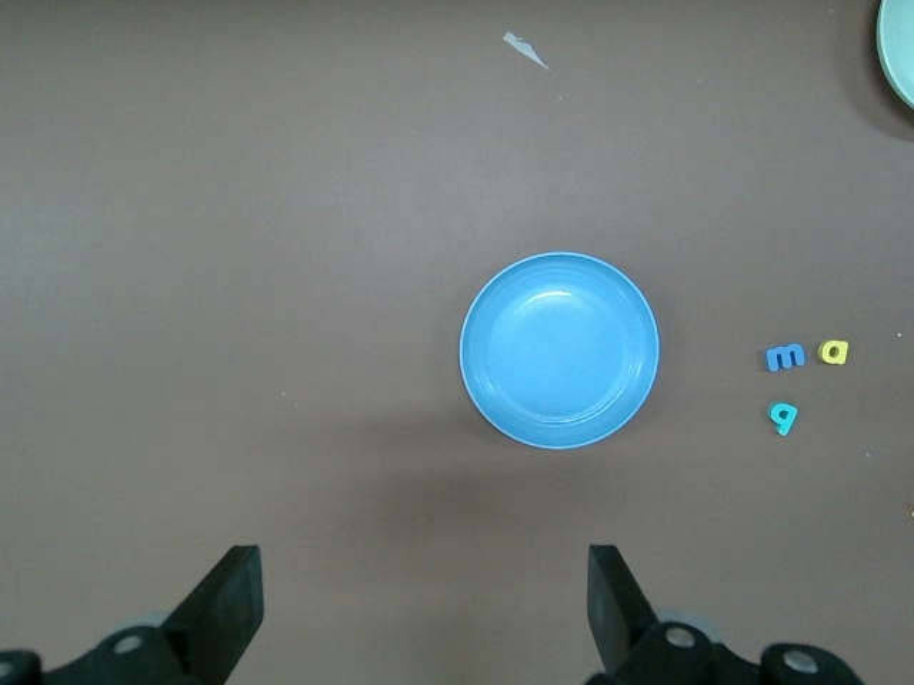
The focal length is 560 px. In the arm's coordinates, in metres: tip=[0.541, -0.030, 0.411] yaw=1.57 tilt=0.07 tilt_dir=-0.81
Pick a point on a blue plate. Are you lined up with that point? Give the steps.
Blue plate: pixel (560, 343)
Spot straight below the gripper: (472, 356)
Offset right in the picture ≈ 0.090 m
Offset up in the picture ≈ 0.010 m
Picture right, in the arm's axes = (cos(yaw), sin(yaw)) = (cos(1.57), sin(1.57)) = (0.001, 1.000)
Picture up, in the arm's axes = (-sin(yaw), cos(yaw)) = (-1.000, 0.001)
Move = offset right * picture right + offset up * picture up = 0.090 * (0.001, 1.000) + 0.010 * (-1.000, 0.001) = (-0.010, 0.090) m
Goal = tip + move = (0.541, -0.030) + (-0.010, 0.090) = (0.531, 0.060) m
Length of the move = sqrt((-0.010)^2 + 0.090^2) = 0.091 m
Lined up (within 0.02 m)? 0.091 >= 0.02, so no
